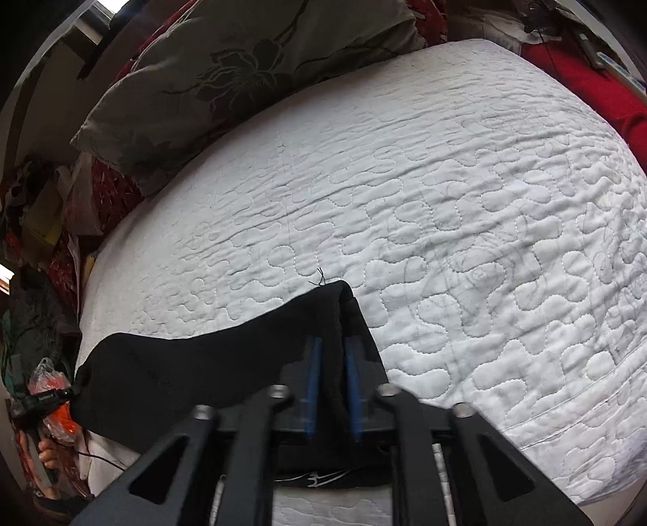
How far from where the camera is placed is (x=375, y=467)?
0.107 m

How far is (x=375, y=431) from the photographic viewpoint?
2.51 inches

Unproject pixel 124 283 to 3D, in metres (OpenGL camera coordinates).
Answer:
(-0.361, -0.011, -0.328)

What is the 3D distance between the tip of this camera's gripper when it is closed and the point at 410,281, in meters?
0.060

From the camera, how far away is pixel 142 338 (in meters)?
0.225

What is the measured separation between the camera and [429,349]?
0.125 metres

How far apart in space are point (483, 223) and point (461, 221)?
0.61 inches

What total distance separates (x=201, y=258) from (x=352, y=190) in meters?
0.163

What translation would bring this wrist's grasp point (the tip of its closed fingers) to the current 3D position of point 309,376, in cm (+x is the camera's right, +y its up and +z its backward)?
(-0.9, -0.1, 4.0)

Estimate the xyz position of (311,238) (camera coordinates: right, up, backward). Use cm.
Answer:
(-1.3, 2.9, -18.3)

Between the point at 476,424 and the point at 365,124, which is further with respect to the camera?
the point at 365,124

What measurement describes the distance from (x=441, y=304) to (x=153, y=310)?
0.976ft

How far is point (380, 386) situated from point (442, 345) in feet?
0.202

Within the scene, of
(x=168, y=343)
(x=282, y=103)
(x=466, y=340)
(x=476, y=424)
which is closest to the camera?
(x=476, y=424)

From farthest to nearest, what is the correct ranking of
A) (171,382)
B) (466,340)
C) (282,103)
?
(282,103) → (171,382) → (466,340)

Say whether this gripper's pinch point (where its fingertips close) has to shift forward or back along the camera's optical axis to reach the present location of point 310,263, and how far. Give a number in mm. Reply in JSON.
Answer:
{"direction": "forward", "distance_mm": 47}

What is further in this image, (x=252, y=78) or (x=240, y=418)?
(x=252, y=78)

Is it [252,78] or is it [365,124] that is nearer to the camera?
[365,124]

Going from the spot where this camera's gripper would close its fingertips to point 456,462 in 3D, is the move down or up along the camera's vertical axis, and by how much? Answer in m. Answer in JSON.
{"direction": "down", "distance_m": 0.020}

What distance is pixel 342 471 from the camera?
112 millimetres

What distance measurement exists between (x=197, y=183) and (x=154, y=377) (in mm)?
268

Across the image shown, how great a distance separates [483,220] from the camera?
13.4 centimetres

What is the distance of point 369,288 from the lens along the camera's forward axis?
15.1 cm

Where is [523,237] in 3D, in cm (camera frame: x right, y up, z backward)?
(12.0, 2.5, -11.8)

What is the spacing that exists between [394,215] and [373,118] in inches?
4.88

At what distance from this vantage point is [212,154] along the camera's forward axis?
1.117 ft

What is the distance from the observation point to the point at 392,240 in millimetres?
156
